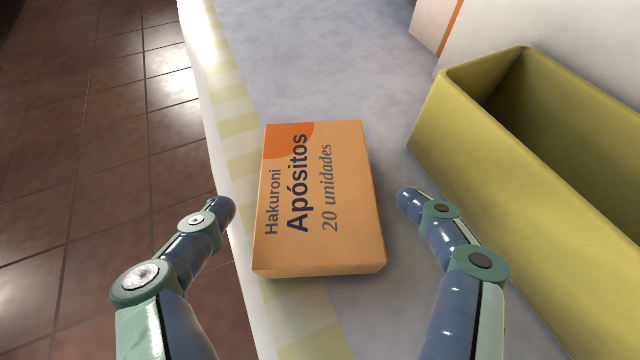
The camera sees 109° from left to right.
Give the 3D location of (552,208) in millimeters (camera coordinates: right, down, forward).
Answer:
(74, 9, 74)

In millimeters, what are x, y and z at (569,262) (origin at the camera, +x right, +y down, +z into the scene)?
(81, 27, 75)

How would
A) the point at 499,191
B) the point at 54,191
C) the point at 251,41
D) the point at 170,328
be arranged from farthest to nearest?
1. the point at 54,191
2. the point at 251,41
3. the point at 499,191
4. the point at 170,328

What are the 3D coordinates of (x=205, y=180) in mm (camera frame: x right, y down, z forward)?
(-542, 2, 1100)

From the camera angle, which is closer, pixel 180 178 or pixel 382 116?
pixel 382 116

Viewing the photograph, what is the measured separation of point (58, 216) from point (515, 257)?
5.111 feet

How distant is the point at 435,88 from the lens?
0.334 ft

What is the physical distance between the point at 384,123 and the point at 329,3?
0.17 metres

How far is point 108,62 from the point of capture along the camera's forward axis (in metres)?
1.61

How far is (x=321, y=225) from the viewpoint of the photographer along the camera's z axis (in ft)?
0.31

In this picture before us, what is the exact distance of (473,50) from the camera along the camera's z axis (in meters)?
0.13

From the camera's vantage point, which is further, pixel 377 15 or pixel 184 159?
pixel 184 159

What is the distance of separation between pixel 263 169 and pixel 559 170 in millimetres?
140

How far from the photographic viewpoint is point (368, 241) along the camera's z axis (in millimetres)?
91

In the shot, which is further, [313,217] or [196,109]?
[196,109]

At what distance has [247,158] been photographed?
0.14 m

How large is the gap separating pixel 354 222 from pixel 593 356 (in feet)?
0.30

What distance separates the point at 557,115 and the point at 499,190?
0.166ft

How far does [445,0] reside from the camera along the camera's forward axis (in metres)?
0.16

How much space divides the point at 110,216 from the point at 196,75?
119.3 cm

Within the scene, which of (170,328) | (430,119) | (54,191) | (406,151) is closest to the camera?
(170,328)

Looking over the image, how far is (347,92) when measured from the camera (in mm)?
167

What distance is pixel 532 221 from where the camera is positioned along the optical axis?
8.2 centimetres
